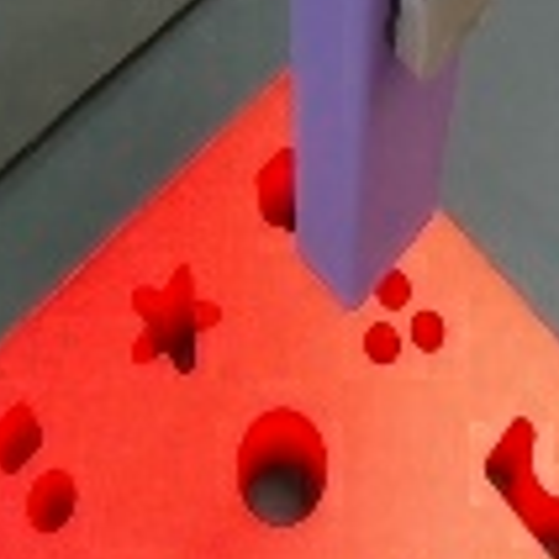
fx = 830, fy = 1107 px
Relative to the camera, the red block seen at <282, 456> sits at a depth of thirty-seven centimetres.
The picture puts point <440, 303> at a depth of thirty-six centimetres.
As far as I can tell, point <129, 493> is thirty-three centimetres from the camera.
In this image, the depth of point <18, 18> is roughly forty-two centimetres.
